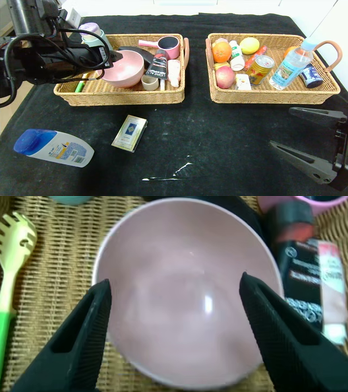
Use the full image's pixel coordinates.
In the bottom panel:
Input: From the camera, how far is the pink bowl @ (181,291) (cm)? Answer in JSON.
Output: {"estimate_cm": 24.1}
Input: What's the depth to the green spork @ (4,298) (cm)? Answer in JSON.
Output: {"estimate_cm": 19.0}
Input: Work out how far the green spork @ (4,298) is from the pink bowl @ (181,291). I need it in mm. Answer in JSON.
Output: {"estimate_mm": 177}
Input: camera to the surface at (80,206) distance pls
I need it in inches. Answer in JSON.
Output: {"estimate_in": 9.3}
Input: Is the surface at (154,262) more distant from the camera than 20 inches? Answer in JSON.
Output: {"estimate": false}
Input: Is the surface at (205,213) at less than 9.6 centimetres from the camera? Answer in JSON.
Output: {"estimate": false}
